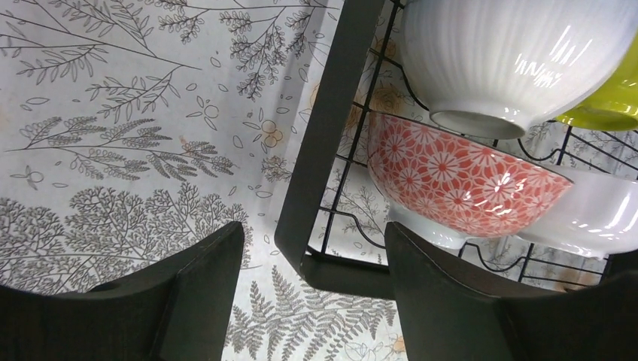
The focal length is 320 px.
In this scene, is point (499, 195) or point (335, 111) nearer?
point (499, 195)

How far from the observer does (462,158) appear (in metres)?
0.148

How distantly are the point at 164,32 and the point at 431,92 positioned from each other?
0.505ft

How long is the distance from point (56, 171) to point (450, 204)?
207 mm

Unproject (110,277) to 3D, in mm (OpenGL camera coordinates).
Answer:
(-125, -56, -191)

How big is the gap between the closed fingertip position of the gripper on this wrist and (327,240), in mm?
99

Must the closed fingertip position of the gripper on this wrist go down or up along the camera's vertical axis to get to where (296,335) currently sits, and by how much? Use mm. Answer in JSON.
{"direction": "down", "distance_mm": 98}

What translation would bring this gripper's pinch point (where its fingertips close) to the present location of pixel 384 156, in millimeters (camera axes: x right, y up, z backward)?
(36, 34, -23)

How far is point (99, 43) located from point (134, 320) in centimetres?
17.1

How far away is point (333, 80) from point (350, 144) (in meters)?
0.068

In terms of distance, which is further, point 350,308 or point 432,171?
point 350,308

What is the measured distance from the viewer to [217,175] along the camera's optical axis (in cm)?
20.6

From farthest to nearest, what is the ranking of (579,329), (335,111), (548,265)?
(548,265), (335,111), (579,329)

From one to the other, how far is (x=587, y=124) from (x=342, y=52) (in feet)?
0.722

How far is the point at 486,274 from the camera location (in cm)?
8.4

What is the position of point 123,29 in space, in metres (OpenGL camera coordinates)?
(-0.107, 0.084, -0.174)

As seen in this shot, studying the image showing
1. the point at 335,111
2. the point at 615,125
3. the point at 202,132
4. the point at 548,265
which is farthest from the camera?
the point at 548,265

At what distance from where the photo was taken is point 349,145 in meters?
0.239

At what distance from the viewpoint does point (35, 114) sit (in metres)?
0.165

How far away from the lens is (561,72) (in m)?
0.145

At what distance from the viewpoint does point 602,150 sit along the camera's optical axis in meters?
0.366

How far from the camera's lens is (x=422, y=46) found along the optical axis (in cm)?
17.2

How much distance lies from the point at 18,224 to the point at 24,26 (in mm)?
101

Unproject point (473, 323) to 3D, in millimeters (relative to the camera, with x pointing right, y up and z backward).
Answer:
(31, -28, -65)

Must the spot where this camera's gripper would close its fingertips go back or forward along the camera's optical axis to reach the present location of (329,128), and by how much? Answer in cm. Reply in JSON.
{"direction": "forward", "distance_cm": 2.4}

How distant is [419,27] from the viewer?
0.171 meters

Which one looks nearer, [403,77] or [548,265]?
[403,77]
